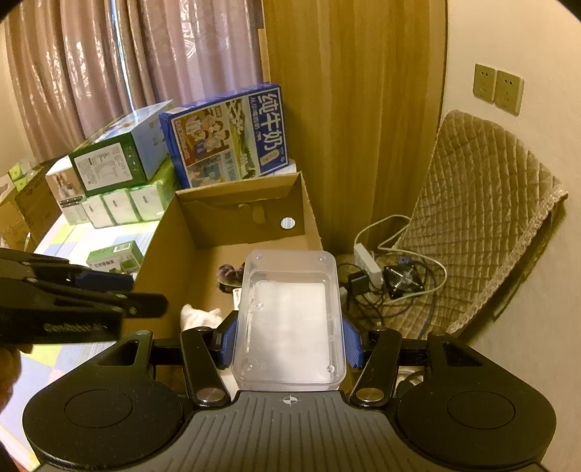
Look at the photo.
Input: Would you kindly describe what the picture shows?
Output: A black gripper is at a clear, pale plastic container in front of an open cardboard box, with more boxes, cables and a quilted brown panel behind.
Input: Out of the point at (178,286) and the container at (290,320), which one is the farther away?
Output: point at (178,286)
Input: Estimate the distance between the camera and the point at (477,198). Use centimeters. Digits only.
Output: 51.3
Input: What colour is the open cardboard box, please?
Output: The open cardboard box is brown.
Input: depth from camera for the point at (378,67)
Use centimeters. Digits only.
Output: 58.5
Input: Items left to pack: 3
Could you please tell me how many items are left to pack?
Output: There are 3 items left to pack.
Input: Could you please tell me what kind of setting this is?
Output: It is an indoor room with a curtain, a wooden panel and boxes on a table.
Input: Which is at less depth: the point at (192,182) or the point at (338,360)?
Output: point at (338,360)
